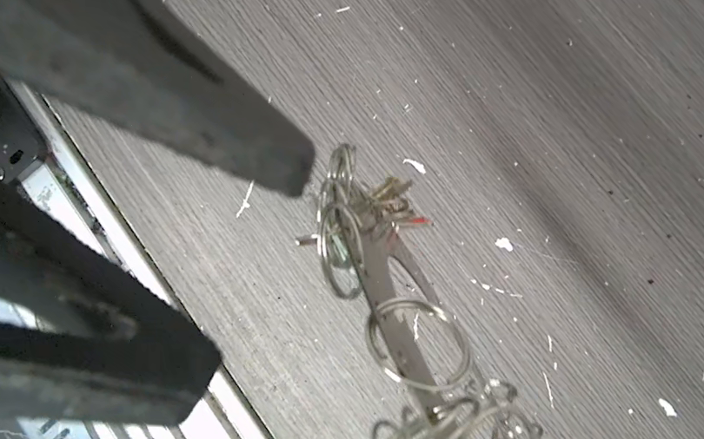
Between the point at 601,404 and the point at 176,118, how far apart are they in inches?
13.97

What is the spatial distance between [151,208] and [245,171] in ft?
1.17

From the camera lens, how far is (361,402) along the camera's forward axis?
0.38 metres

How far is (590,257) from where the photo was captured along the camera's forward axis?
361mm

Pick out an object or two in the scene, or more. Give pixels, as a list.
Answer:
- small silvery keys (385, 205)

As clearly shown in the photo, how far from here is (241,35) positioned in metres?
0.41

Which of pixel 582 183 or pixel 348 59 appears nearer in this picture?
pixel 582 183

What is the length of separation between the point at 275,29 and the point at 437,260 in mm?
185

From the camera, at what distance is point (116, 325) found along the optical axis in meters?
0.10

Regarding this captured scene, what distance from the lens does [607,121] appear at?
14.34 inches

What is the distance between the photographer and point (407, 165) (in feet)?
1.26

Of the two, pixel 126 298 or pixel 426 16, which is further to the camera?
pixel 426 16

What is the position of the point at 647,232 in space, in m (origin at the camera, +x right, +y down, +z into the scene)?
(0.188, 0.008, 0.356)

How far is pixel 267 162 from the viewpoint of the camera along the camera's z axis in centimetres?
7.8

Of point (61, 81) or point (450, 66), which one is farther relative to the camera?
point (450, 66)

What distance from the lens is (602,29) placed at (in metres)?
0.37

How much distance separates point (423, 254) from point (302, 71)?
0.469 feet

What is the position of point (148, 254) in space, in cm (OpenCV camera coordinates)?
(-13.7, 2.2, 41.5)
